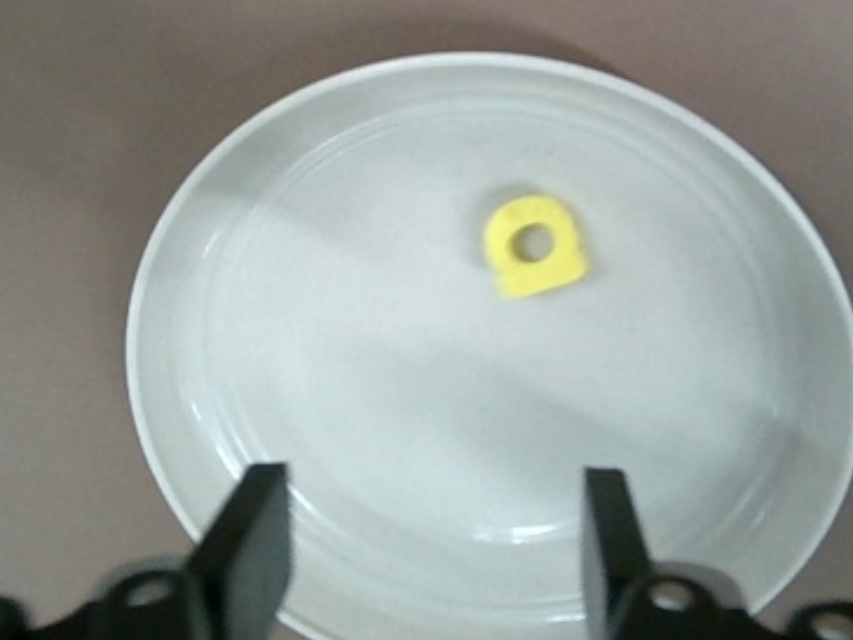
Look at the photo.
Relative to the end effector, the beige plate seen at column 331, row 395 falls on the left.
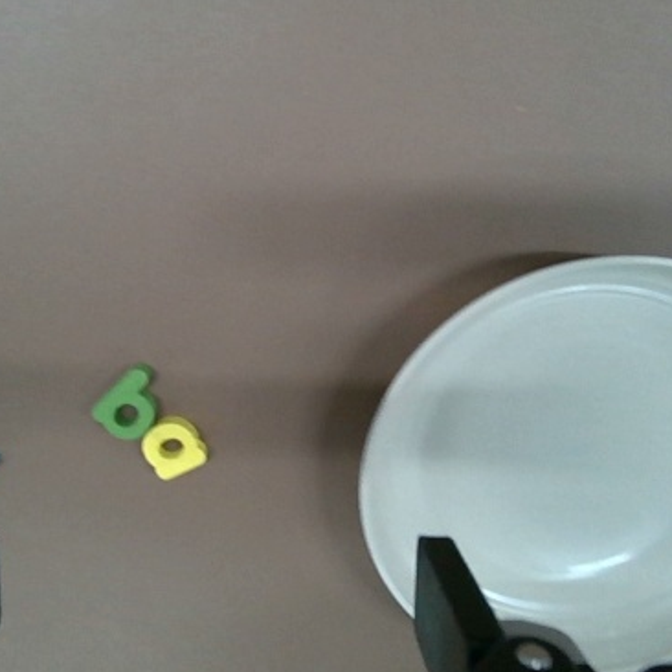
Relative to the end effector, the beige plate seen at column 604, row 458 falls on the right.
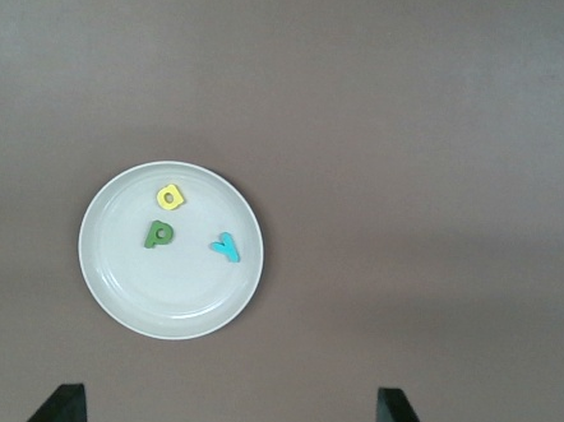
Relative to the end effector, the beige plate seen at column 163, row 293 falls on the left.
